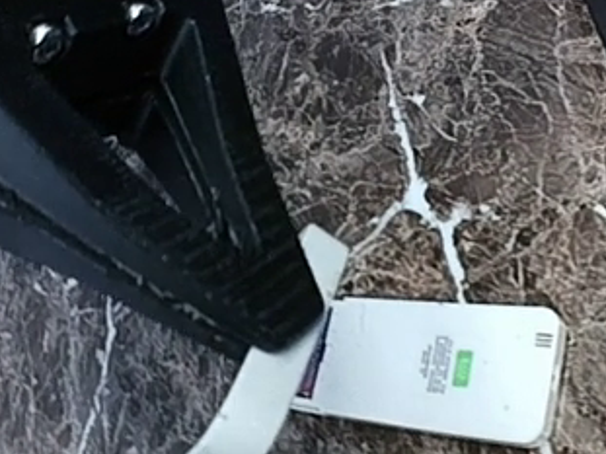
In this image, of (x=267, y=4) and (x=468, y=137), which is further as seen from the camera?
(x=267, y=4)

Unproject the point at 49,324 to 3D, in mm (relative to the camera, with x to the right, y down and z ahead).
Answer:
(-184, 73, 462)

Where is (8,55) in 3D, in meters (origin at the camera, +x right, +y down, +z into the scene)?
(-0.045, -0.026, 0.093)

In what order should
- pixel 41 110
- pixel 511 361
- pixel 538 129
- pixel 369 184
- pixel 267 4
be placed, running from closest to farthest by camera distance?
pixel 41 110 → pixel 511 361 → pixel 538 129 → pixel 369 184 → pixel 267 4

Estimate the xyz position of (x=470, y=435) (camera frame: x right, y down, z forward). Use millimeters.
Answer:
(65, 81, 247)

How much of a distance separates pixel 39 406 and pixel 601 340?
0.362 metres

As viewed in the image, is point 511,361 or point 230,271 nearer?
point 230,271

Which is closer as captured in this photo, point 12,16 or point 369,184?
point 12,16

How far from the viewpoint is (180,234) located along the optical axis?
0.334 feet

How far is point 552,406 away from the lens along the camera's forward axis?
0.785 feet

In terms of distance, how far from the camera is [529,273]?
0.910 feet

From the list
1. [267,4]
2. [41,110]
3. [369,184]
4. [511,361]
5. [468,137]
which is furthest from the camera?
[267,4]

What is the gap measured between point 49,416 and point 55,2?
15.08 inches

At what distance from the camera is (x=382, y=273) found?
320 mm

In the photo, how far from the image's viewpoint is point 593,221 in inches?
10.57

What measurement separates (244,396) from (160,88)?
0.211 ft

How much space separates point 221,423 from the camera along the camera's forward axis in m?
0.101

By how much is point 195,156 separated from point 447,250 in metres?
0.203

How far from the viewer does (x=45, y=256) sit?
4.17 inches

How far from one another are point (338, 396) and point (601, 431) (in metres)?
0.115

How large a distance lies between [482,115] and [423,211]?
0.056m

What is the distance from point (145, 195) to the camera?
0.101 meters

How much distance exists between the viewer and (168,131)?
0.427 ft
